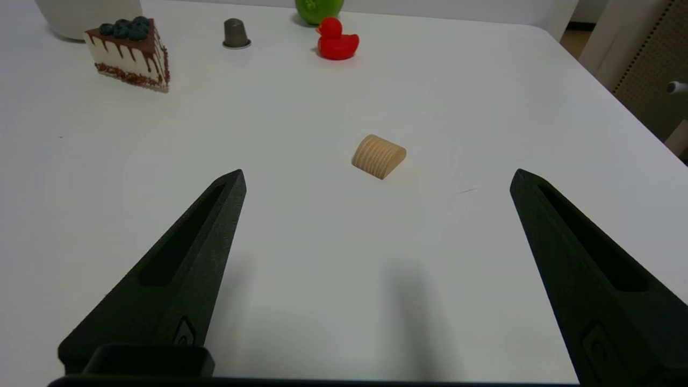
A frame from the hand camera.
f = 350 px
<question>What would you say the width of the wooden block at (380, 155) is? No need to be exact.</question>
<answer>around 3 cm</answer>
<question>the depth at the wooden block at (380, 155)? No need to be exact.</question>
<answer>around 27 cm</answer>
